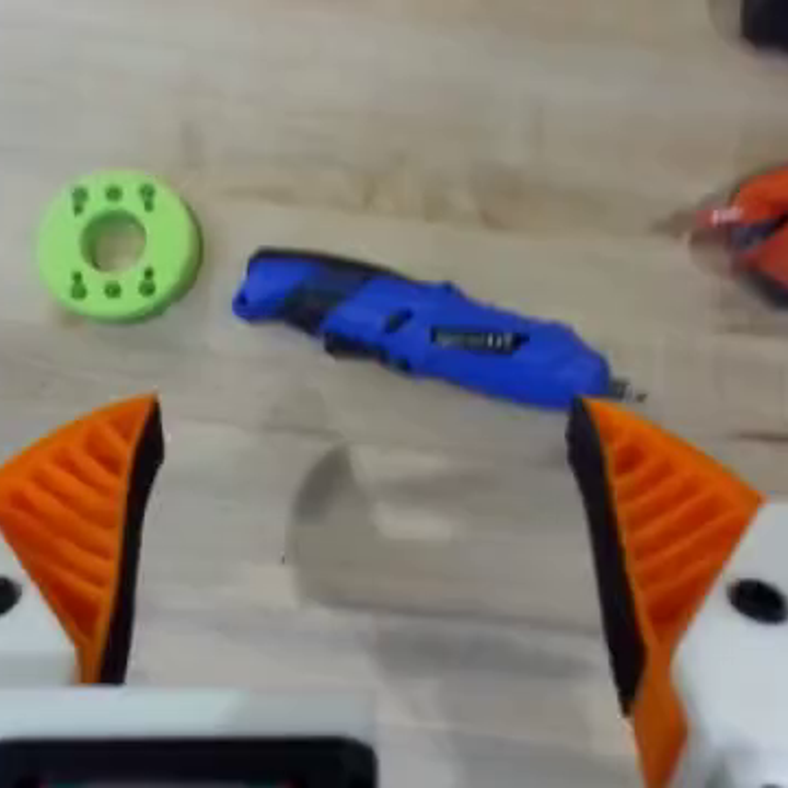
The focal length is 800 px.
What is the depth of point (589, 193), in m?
0.470
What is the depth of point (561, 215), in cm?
46.8
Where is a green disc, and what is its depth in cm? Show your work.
Pixel: (119, 195)
Edge pixels: (38, 246), (200, 246)
Apparent size = 200 − 38 = 162 px
Real size ≈ 9.1 cm
Distance = focal length × real size ÷ apparent size = 800 × 9.1 ÷ 162 = 44.9 cm
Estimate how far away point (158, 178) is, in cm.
47.4
